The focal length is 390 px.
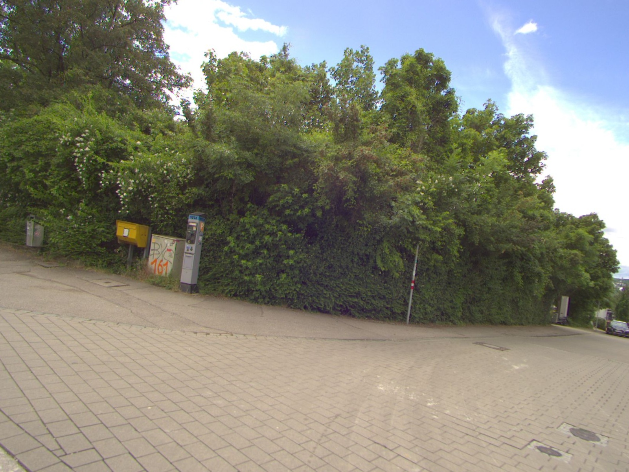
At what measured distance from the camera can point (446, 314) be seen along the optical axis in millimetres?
14275

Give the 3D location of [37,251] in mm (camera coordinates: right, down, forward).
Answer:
(-8155, 454, 11864)

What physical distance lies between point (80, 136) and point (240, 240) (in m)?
5.39

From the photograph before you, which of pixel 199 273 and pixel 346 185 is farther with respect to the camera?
pixel 199 273

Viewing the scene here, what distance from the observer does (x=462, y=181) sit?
11.8 metres

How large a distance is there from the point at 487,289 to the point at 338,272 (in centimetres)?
916

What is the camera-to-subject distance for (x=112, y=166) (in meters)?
9.97

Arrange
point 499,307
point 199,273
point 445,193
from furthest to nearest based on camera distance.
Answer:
point 499,307, point 445,193, point 199,273

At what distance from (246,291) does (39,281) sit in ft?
14.5

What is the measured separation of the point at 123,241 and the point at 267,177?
177 inches

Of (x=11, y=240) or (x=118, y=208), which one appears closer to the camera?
(x=118, y=208)

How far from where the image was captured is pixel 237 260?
9476mm

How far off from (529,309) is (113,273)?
21.0 meters

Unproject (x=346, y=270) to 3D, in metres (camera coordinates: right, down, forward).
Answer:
(0.85, 0.89, 10.27)

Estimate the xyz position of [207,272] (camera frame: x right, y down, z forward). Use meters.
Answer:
(-2.75, 0.91, 10.16)

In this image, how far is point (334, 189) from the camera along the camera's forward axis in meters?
9.37

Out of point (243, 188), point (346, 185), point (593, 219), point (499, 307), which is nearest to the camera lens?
point (346, 185)

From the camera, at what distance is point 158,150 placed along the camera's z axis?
11528 millimetres

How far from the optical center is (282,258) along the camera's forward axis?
9.82m

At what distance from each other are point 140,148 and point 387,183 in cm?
630

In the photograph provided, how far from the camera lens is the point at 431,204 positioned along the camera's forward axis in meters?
11.6

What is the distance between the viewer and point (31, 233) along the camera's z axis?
11261mm
